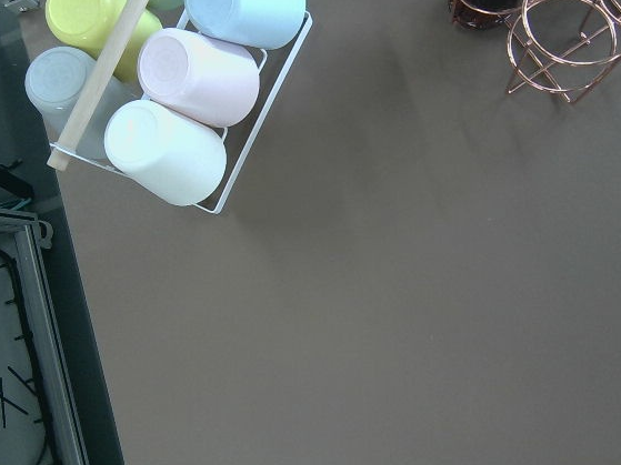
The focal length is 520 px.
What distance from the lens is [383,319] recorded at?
19.93 inches

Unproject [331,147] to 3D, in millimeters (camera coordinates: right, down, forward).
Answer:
(22, -87, 527)

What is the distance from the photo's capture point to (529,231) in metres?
0.487

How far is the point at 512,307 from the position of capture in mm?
485

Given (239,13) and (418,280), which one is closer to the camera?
(239,13)

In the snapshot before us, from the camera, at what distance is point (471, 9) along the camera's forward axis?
465 millimetres

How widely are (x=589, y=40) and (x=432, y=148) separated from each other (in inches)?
6.95

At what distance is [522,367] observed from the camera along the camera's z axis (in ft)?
1.575

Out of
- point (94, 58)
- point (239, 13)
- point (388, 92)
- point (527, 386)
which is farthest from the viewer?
point (388, 92)

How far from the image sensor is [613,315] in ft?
1.538

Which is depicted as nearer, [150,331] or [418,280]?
[418,280]

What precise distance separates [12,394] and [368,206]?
127.5 centimetres

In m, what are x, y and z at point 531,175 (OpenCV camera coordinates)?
(0.210, -0.054, 0.490)

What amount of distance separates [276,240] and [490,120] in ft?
0.794

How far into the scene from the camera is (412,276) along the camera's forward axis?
0.504 m

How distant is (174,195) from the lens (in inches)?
17.18

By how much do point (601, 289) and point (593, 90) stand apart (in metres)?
0.187

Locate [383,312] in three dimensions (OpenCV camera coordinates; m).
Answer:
(0.072, 0.078, 0.507)

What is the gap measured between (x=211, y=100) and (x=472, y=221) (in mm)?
267

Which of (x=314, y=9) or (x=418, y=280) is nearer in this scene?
(x=418, y=280)

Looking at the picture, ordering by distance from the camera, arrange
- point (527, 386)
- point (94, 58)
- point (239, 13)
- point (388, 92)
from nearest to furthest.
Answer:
point (239, 13) → point (94, 58) → point (527, 386) → point (388, 92)

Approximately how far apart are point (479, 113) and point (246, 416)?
380 millimetres

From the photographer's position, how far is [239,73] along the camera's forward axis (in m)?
0.428
